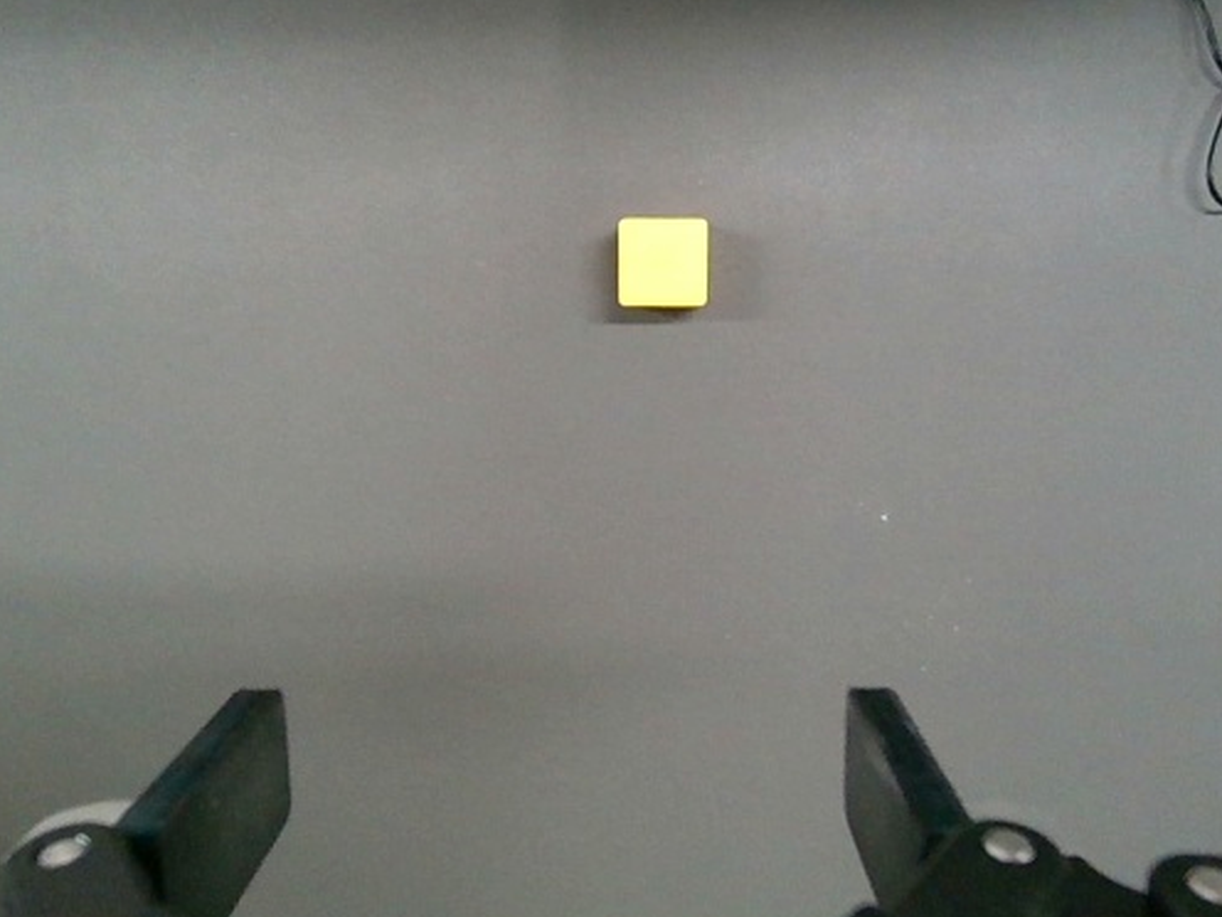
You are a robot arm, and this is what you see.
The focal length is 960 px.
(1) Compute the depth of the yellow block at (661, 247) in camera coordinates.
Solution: 54.3 cm.
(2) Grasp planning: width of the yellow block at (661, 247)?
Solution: 5.0 cm.
